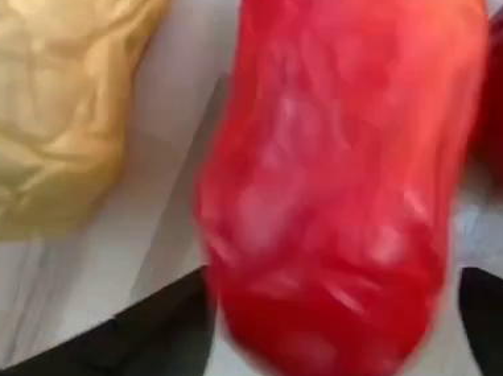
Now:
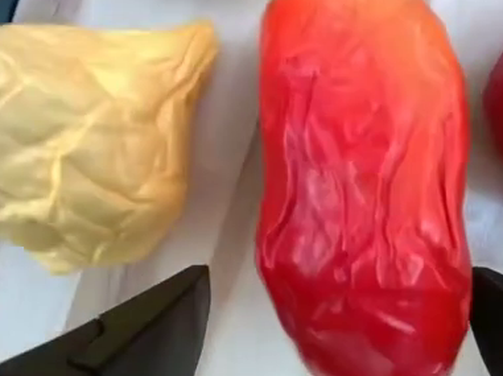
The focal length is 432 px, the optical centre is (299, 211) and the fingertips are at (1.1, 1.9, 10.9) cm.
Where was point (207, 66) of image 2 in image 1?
[160, 4]
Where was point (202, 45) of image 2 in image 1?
out of view
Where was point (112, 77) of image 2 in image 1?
out of view
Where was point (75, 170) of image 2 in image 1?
out of view
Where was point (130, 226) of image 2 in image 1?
[36, 188]
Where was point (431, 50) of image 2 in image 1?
out of view
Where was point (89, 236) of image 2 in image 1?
out of view
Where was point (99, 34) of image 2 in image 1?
out of view
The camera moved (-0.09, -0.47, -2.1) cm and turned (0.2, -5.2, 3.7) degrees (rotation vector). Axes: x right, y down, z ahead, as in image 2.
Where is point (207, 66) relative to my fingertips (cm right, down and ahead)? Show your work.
In image 1: (160, 4)
Lens distortion: small
Without the rotation = (160, 4) rotated by (-0.2, 5.2, -3.7) degrees = (190, 19)
Parallax in y = 19 − 66 = -47 px
Pixels from centre = 19 − 211 = -192 px
Depth = (focal length × move down − pixels from centre × move ahead) / parallax = (432 × (-0.47) − (-192) × (-2.1)) / (-47) = (-203.04 − 403.2) / (-47) = -606.24 / (-47) = 12.9 cm
Right of the camera = (x − centre x) × depth / focal length = (207 − 299) × 12.9 / 432 = -2.7 cm
Down from the camera = (y − centre y) × depth / focal length = (66 − 211) × 12.9 / 432 = -4.3 cm
Offset = (right, down, depth) − fingertips = (-2.7, -4.3, 12.9) − (1.1, 1.9, 10.9) = (-3.8, -6.2, 2.0) cm
Would closing now pinch that exact spot? no
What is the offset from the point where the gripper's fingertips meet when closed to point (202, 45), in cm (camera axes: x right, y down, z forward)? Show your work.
In image 1: out of view, so can't triangulate
Estimated depth ≈ 13.0 cm
Right of the camera = (x − centre x) × depth / focal length = (202 − 299) × 13.0 / 432 = -2.9 cm
Down from the camera = (y − centre y) × depth / focal length = (45 − 211) × 13.0 / 432 = -5.0 cm
Offset = (right, down, depth) − fingertips = (-2.9, -5.0, 13.0) − (1.1, 1.9, 10.9) = (-4.0, -6.9, 2.1) cm
Would closing now pinch that exact spot? no
